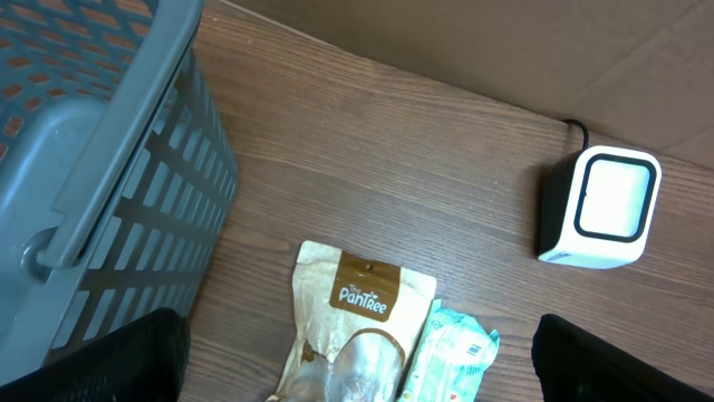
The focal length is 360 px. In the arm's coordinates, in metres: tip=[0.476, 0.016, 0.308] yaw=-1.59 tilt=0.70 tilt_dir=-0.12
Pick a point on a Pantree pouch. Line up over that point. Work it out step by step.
Pantree pouch: pixel (357, 313)
Spot straight below the gripper: (332, 301)
Gap right in the picture ~ 0.026 m
Gap up in the picture ~ -0.010 m
Picture right, in the arm's axes = (cos(yaw), sin(yaw)) = (cos(-1.59), sin(-1.59)) = (-0.019, -1.000)
Picture up, in the arm's axes = (-sin(yaw), cos(yaw)) = (1.000, -0.019)
Move = gap right * picture right + gap up * picture up = 0.026 * (-0.019, -1.000) + (-0.010) * (1.000, -0.019) = (-0.010, -0.026) m
New position = tip + move = (0.476, 0.016) + (-0.010, -0.026) = (0.466, -0.010) m
Length of the move = sqrt((-0.010)**2 + (-0.026)**2) = 0.028 m
Lined up before moving (within 0.02 m)? 0.028 >= 0.02, so no
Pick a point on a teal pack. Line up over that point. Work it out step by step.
Teal pack: pixel (453, 352)
Spot straight below the gripper: (332, 301)
Gap right in the picture ~ 0.127 m
Gap up in the picture ~ -0.050 m
Picture right, in the arm's axes = (cos(yaw), sin(yaw)) = (cos(-1.59), sin(-1.59)) = (-0.019, -1.000)
Picture up, in the arm's axes = (-sin(yaw), cos(yaw)) = (1.000, -0.019)
Move = gap right * picture right + gap up * picture up = 0.127 * (-0.019, -1.000) + (-0.050) * (1.000, -0.019) = (-0.052, -0.126) m
New position = tip + move = (0.476, 0.016) + (-0.052, -0.126) = (0.424, -0.110) m
Length of the move = sqrt((-0.052)**2 + (-0.126)**2) = 0.136 m
Lined up before moving (within 0.02 m)? 0.136 >= 0.02, so no
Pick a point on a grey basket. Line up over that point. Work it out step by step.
Grey basket: pixel (90, 145)
Spot straight below the gripper: (332, 301)
Gap right in the picture ~ -0.106 m
Gap up in the picture ~ 0.067 m
Picture right, in the arm's axes = (cos(yaw), sin(yaw)) = (cos(-1.59), sin(-1.59)) = (-0.019, -1.000)
Picture up, in the arm's axes = (-sin(yaw), cos(yaw)) = (1.000, -0.019)
Move = gap right * picture right + gap up * picture up = -0.106 * (-0.019, -1.000) + 0.067 * (1.000, -0.019) = (0.069, 0.105) m
New position = tip + move = (0.476, 0.016) + (0.069, 0.105) = (0.545, 0.121) m
Length of the move = sqrt(0.069**2 + 0.105**2) = 0.126 m
Lined up before moving (within 0.02 m)? 0.126 >= 0.02, so no
